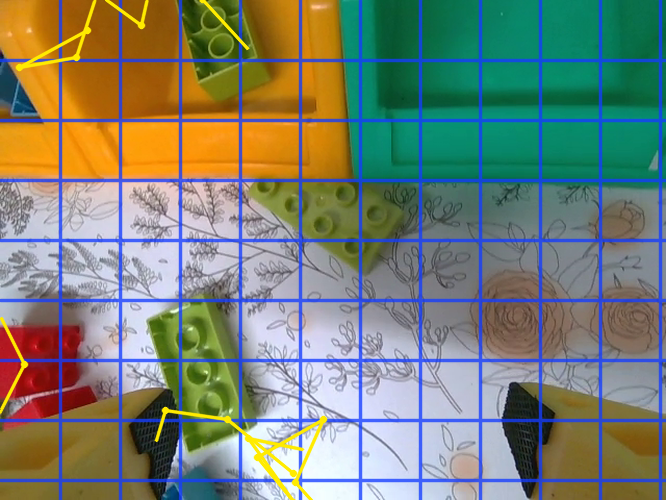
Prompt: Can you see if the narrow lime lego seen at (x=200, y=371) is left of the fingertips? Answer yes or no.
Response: yes

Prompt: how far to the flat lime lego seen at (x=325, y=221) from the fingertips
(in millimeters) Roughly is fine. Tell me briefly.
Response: About 92 millimeters.

